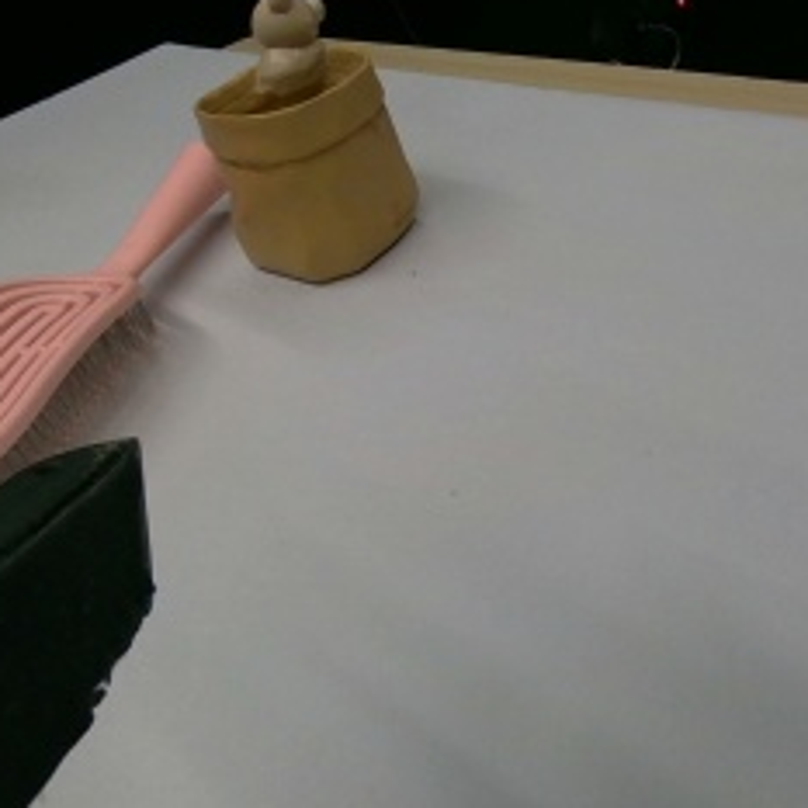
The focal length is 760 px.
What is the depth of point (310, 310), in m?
0.318
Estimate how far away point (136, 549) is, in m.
0.083
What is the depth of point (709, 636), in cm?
18.5
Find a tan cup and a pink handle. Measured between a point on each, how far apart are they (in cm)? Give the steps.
Tan cup: at (310, 154), depth ≈ 29.3 cm
Pink handle: at (192, 188), depth ≈ 36.0 cm
Difference across the image ≈ 6.8 cm
Depth difference = 36.0 − 29.3 = 6.7 cm
Total distance = √(difference across the image² + depth difference²) = √(6.8² + 6.7²) = 9.5 cm
